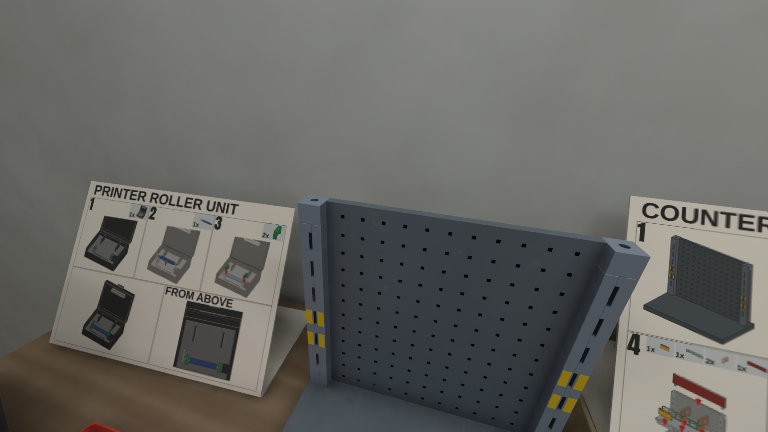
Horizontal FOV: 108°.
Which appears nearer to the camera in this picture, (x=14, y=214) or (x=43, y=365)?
(x=43, y=365)

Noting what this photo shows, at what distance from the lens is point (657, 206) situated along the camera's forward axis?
341 millimetres

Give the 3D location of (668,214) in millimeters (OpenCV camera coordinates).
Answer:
(341, -2, 338)

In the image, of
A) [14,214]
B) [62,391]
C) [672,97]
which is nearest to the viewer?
[672,97]

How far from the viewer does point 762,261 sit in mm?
315

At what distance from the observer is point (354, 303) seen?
1.246 ft

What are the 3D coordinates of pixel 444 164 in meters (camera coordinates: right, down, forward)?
(0.096, -0.082, 0.447)

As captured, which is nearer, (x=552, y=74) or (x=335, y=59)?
(x=552, y=74)

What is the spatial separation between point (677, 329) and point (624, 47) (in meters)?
0.337

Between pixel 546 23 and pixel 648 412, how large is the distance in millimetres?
472

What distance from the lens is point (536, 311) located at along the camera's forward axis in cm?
31.6

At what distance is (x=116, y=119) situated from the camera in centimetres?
57.7

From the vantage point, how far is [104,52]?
524 millimetres

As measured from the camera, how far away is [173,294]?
0.483 metres

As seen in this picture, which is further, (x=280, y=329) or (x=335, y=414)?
(x=280, y=329)

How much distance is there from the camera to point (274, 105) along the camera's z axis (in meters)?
0.480

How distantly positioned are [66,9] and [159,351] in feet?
2.082

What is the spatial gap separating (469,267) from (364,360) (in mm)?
225

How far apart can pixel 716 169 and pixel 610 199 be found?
116mm

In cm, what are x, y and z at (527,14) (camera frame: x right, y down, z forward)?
(17.9, -25.2, 35.1)

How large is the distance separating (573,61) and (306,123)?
394mm

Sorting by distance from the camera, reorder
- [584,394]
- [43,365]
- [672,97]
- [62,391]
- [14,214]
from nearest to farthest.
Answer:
[672,97] < [584,394] < [62,391] < [43,365] < [14,214]

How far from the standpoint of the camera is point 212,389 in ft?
1.480
